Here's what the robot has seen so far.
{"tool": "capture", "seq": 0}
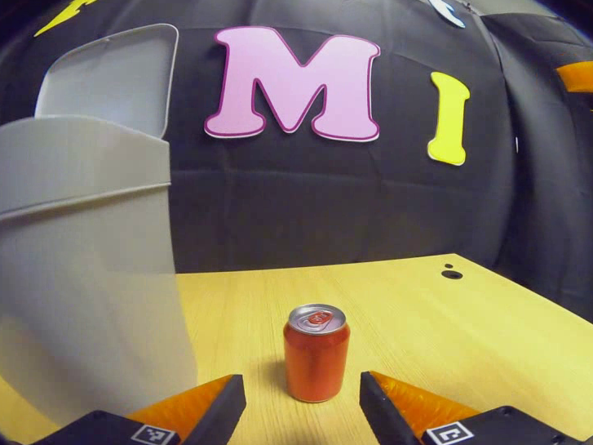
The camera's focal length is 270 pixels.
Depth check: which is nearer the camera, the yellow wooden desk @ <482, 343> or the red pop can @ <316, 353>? The red pop can
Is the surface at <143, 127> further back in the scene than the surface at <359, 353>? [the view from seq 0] No
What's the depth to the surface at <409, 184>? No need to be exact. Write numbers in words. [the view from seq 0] Fifty-eight centimetres
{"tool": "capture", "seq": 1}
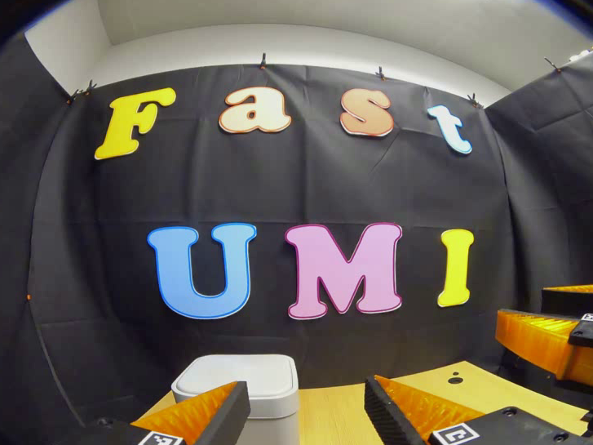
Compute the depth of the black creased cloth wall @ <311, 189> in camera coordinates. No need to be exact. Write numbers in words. Seventy-eight centimetres
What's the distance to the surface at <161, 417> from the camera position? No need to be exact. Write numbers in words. Eight centimetres
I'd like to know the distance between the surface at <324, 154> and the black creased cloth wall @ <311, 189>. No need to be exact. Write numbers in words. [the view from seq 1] Fourteen centimetres
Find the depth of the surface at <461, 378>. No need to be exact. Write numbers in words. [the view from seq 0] Twenty-three centimetres
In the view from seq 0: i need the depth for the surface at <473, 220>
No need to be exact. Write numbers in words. Sixty-six centimetres
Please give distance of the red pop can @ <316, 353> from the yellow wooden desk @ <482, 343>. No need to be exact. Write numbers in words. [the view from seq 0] Thirty centimetres
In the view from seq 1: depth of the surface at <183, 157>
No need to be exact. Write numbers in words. Seventy-six centimetres
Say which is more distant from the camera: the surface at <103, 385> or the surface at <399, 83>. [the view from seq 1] The surface at <399, 83>
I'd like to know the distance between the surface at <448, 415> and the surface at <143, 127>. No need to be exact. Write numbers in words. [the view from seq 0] Thirty-five centimetres
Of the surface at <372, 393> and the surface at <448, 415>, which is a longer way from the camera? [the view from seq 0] The surface at <372, 393>
